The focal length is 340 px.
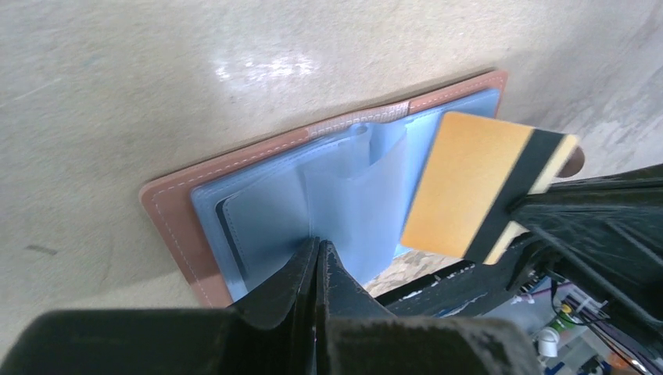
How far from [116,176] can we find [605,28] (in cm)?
24.8

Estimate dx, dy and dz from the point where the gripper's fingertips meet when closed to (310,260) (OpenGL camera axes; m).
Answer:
(-0.001, 0.001, 0.035)

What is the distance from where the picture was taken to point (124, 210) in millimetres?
105

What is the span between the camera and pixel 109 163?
0.312 ft

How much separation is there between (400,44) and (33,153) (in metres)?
0.12

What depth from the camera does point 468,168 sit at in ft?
0.50

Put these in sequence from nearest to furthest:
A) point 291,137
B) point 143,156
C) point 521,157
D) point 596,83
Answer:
1. point 143,156
2. point 291,137
3. point 521,157
4. point 596,83

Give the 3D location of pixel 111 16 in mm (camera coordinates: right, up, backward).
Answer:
(-52, 40, -77)

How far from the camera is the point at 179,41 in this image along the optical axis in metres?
0.09

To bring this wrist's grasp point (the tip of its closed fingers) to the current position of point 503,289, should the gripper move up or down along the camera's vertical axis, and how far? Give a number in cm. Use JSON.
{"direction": "down", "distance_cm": 9.0}

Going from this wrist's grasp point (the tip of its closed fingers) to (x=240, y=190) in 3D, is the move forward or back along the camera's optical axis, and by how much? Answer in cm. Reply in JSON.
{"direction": "back", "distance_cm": 3.2}

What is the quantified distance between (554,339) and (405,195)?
0.78m

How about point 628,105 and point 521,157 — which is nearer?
point 521,157

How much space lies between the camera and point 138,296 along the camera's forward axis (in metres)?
0.13

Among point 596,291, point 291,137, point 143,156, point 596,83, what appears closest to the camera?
point 143,156

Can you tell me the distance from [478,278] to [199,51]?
0.31 metres

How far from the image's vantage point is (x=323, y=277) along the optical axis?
98 mm

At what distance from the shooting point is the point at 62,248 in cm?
10.2

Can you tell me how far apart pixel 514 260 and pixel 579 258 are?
0.21m

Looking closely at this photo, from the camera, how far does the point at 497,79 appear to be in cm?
16.0

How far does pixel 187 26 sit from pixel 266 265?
9.4cm

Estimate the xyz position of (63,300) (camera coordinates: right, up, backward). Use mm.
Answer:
(-93, -37, -113)

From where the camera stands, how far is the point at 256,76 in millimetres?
102

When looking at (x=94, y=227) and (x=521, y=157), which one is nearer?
(x=94, y=227)

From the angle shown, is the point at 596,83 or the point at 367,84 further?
the point at 596,83

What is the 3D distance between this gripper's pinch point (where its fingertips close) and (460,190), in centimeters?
7.2

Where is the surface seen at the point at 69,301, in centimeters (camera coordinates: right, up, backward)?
(-9.2, -3.8, -11.4)
